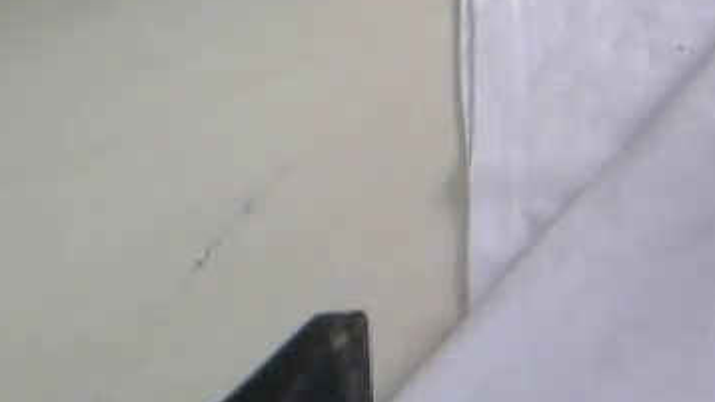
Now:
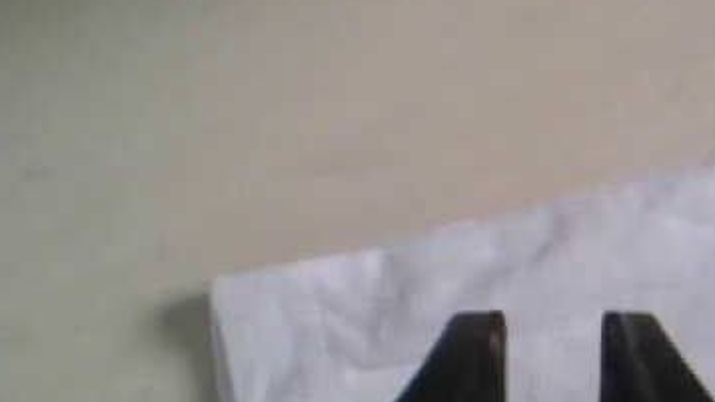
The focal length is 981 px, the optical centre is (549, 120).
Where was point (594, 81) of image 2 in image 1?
out of view
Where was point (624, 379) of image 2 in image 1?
on the gripper
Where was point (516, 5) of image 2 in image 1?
out of view
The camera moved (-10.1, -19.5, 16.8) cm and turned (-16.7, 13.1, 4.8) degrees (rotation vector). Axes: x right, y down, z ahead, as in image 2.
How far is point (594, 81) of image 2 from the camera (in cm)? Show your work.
In image 1: out of view, so can't triangulate
Estimated depth ≈ 23.0 cm
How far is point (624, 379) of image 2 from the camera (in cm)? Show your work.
In image 1: it moves with the camera, so can't triangulate
Estimated depth ≈ 9.8 cm
